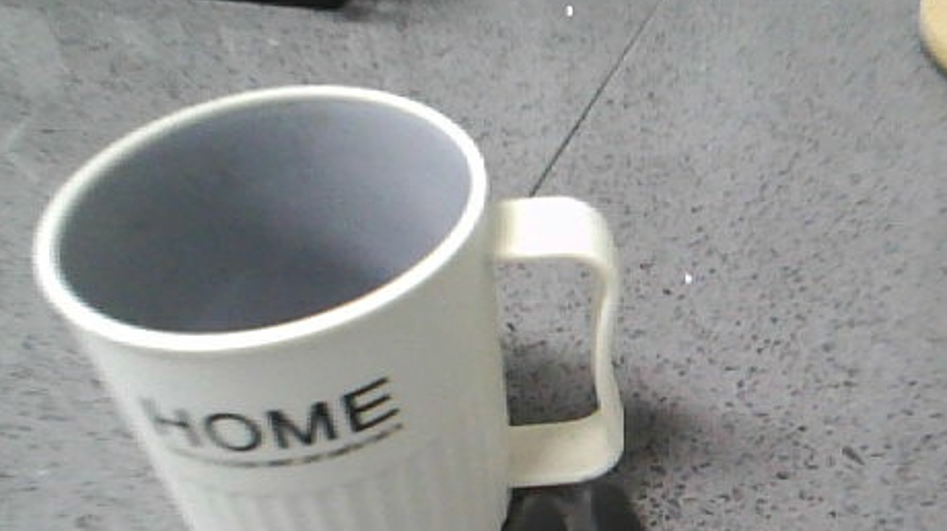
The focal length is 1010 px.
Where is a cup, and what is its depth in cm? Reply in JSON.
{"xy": [266, 266], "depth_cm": 22.8}
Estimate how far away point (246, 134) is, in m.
0.212
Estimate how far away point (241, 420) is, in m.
0.175
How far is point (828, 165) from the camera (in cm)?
35.5
